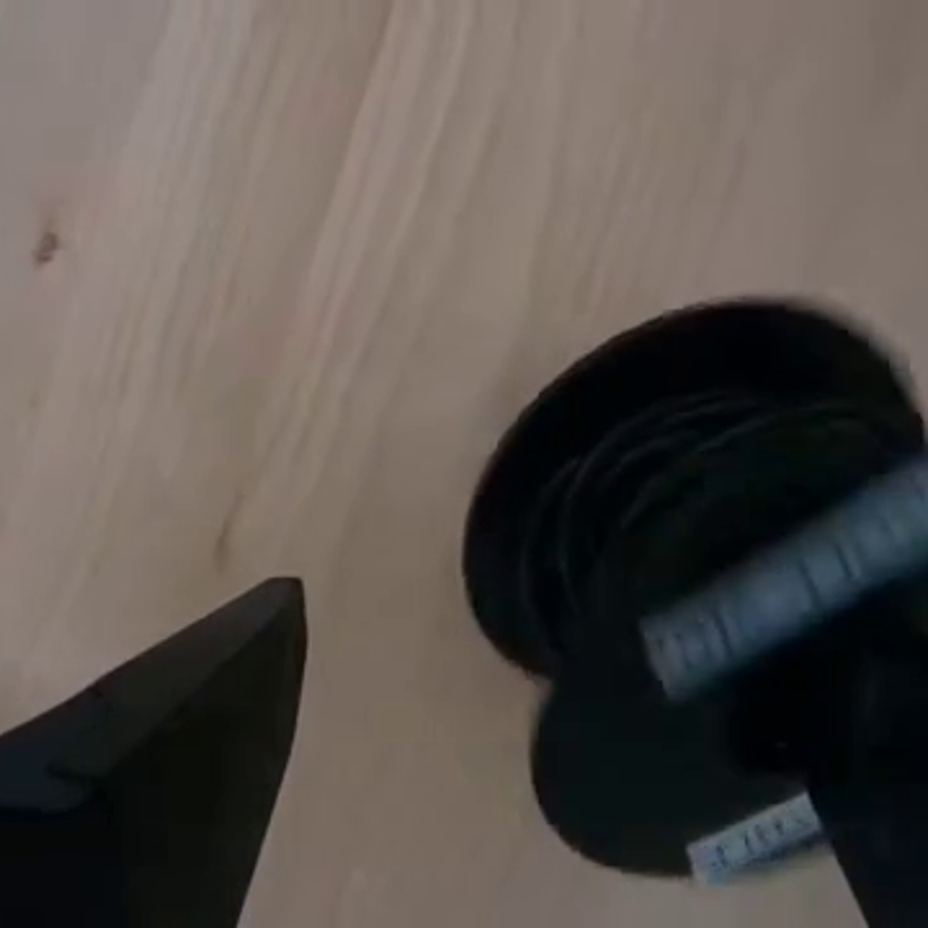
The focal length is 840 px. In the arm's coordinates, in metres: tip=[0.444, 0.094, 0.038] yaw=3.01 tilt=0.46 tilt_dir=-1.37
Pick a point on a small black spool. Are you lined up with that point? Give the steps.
Small black spool: at (586, 506)
Spot straight below the gripper: (542, 611)
Offset right in the image ≈ 0.006 m
Offset up in the image ≈ 0.014 m
Image right, in the arm's axes = (cos(yaw), sin(yaw)) = (cos(3.01), sin(3.01)) = (-0.991, 0.131)
Image up, in the arm's axes = (-sin(yaw), cos(yaw)) = (-0.131, -0.991)
Move = offset right · image right + offset up · image up = 0.006 · (-0.991, 0.131) + 0.014 · (-0.131, -0.991) = (-0.008, -0.013) m
Goal = tip + move = (0.444, 0.094) + (-0.008, -0.013) = (0.436, 0.081) m
Length of the move = √((-0.008)² + (-0.013)²) = 0.015 m
Lined up (within 0.02 m)? 0.015 < 0.02, so yes
